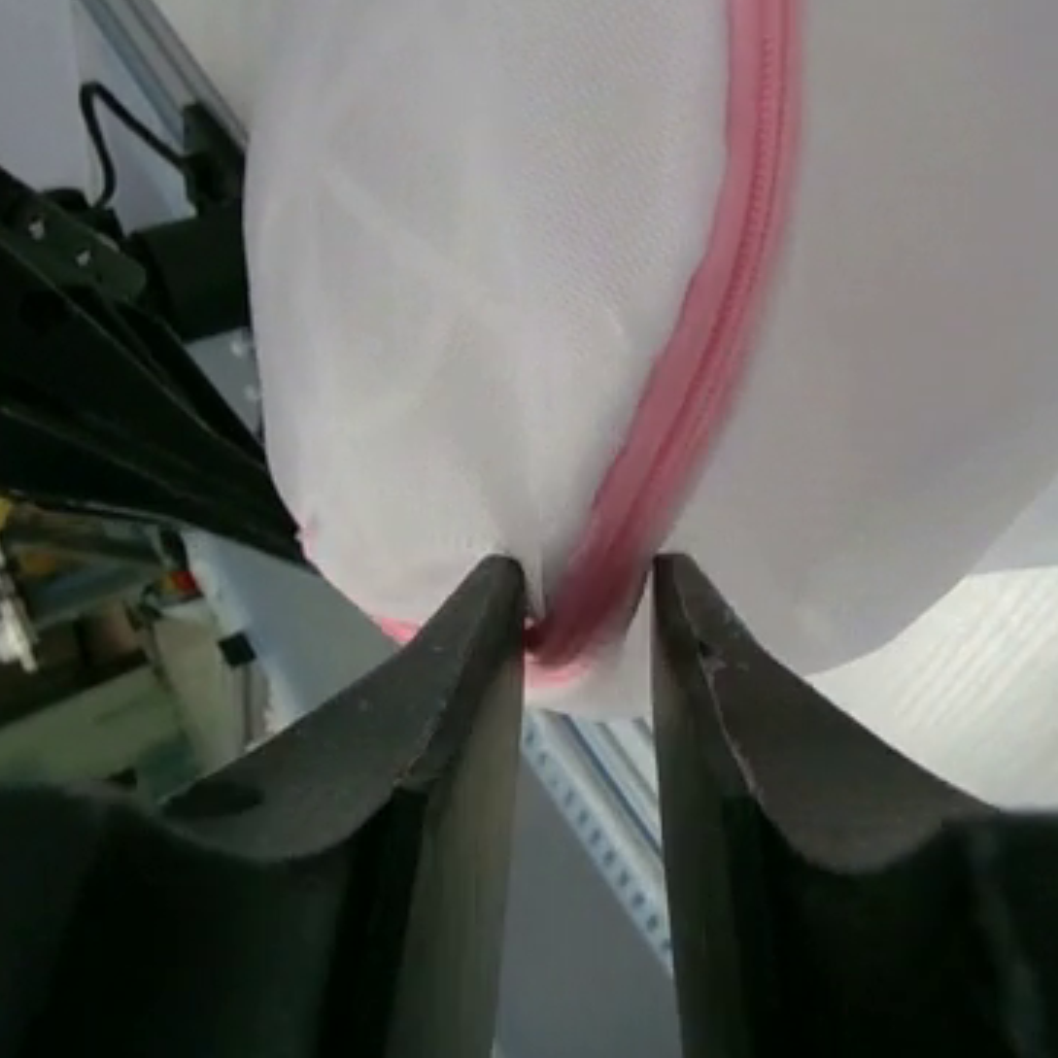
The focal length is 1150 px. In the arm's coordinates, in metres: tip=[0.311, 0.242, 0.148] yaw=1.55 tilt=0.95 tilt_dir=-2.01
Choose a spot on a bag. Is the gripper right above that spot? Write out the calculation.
Bag: at (767, 21)
Where the gripper would land: (586, 572)
Error right in the picture ≈ 0.001 m
Error up in the picture ≈ 0.066 m
Picture right, in the arm's axes = (cos(yaw), sin(yaw)) = (cos(1.55), sin(1.55)) = (0.021, 1.000)
Picture up, in the arm's axes = (-sin(yaw), cos(yaw)) = (-1.000, 0.021)
Move = error right × picture right + error up × picture up = 0.001 × (0.021, 1.000) + 0.066 × (-1.000, 0.021) = (-0.066, 0.002) m
New position = tip + move = (0.311, 0.242) + (-0.066, 0.002) = (0.245, 0.244) m
Length of the move = √((-0.066)² + 0.002²) = 0.066 m
Lined up (within 0.02 m)? 0.066 ≥ 0.02, so no
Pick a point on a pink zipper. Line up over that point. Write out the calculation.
Pink zipper: at (689, 394)
Where the gripper would land: (586, 572)
Error right in the picture ≈ 0.007 m
Error up in the picture ≈ 0.026 m
Picture right, in the arm's axes = (cos(yaw), sin(yaw)) = (cos(1.55), sin(1.55)) = (0.021, 1.000)
Picture up, in the arm's axes = (-sin(yaw), cos(yaw)) = (-1.000, 0.021)
Move = error right × picture right + error up × picture up = 0.007 × (0.021, 1.000) + 0.026 × (-1.000, 0.021) = (-0.026, 0.008) m
New position = tip + move = (0.311, 0.242) + (-0.026, 0.008) = (0.285, 0.250) m
Length of the move = √((-0.026)² + 0.008²) = 0.027 m
Lined up to begin with (within 0.02 m)? 0.027 ≥ 0.02, so no
